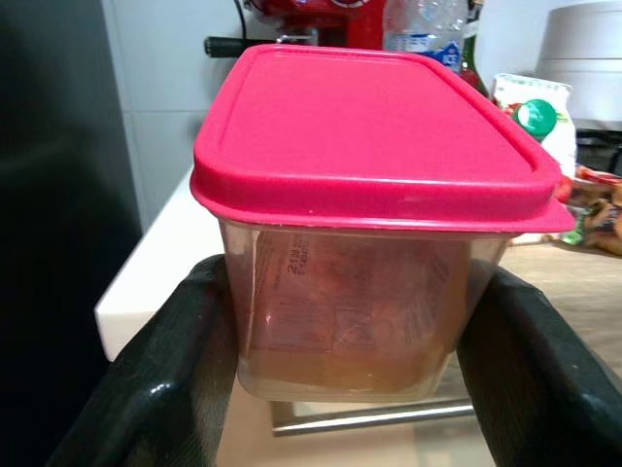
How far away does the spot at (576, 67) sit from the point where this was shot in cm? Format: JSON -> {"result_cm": 56.6}
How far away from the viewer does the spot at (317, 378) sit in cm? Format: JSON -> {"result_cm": 10.1}
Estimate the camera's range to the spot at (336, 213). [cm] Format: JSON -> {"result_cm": 6.2}
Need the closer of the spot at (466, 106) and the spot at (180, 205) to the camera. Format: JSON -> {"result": "spot at (466, 106)"}
